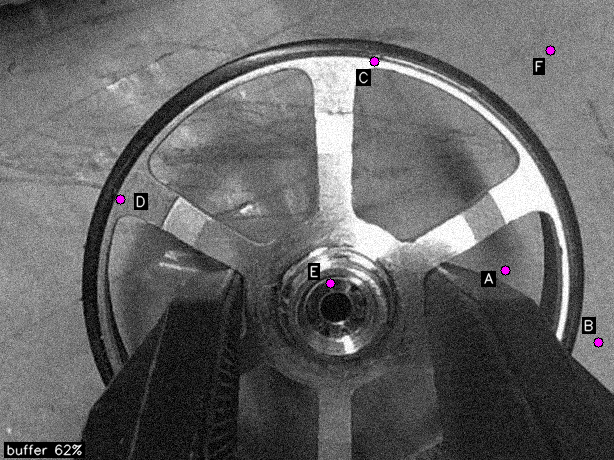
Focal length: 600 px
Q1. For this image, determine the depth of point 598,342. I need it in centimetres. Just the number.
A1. 13.4

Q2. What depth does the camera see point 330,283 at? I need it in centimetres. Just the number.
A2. 9.7

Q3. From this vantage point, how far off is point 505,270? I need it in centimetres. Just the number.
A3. 12.7

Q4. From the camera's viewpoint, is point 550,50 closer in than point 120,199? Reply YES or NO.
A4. NO

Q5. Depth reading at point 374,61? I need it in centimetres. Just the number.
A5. 10.0

